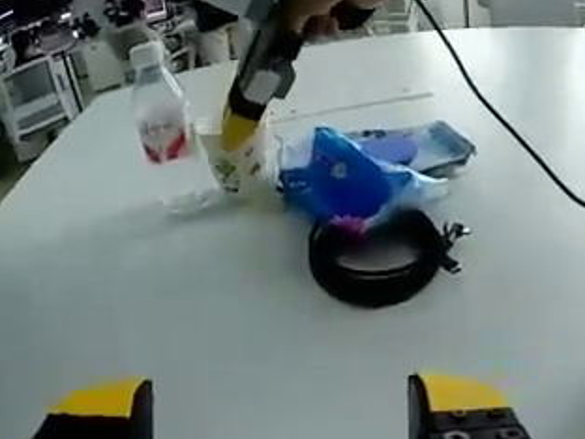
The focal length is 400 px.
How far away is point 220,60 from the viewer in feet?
9.03

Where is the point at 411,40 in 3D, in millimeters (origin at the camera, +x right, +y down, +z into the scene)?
(342, -504, 1005)

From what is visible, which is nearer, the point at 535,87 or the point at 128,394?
the point at 128,394

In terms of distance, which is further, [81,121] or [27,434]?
[81,121]

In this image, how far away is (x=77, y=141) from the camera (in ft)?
2.35

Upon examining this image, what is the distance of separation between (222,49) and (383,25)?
1255 mm

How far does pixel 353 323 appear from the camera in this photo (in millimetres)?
256

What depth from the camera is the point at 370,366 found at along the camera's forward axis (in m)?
0.23

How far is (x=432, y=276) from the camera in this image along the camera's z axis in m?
0.27

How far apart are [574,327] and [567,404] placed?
61 millimetres

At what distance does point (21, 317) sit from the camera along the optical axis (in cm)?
29.8

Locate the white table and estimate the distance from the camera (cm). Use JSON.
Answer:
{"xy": [233, 381], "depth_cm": 23.1}

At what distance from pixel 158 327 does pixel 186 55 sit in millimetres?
2976

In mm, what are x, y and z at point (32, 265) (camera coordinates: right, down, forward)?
(-286, 53, 367)

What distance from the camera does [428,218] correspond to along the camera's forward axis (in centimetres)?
31.3

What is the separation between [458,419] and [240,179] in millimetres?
330

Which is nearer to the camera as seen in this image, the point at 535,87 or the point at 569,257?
the point at 569,257

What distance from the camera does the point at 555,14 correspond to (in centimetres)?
179.9
